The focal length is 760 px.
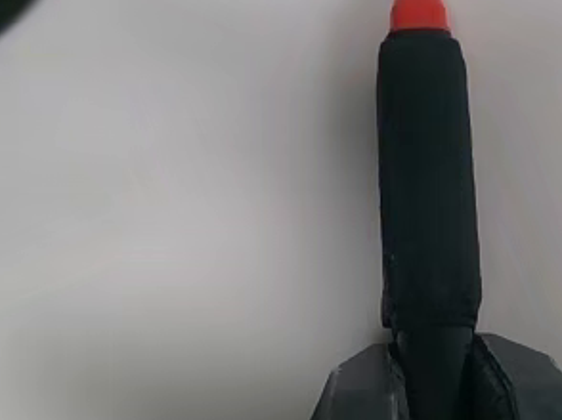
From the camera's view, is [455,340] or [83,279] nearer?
[455,340]

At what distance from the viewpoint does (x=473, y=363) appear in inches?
3.40

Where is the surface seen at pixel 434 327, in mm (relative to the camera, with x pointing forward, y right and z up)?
(89, 19, -14)

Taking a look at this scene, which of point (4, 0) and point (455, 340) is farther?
point (4, 0)

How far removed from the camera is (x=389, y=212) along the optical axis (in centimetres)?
9.8

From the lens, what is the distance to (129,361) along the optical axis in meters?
0.109

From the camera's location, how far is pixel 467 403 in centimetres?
8.4

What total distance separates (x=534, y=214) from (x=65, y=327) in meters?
0.071

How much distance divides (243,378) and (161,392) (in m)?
0.012

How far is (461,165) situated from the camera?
0.098 m

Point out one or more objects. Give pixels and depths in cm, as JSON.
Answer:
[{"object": "slim red-and-black marker", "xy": [427, 165], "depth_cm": 9.8}]

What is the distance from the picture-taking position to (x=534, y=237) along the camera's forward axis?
109mm

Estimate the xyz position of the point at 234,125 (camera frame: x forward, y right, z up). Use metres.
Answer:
(0.121, -0.007, 0.013)

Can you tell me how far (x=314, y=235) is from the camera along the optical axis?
0.368ft

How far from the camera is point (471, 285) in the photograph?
92mm

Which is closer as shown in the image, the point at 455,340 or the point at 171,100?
the point at 455,340

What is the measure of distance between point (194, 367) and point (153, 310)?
1.1 cm

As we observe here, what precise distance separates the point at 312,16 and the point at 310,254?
0.042 m
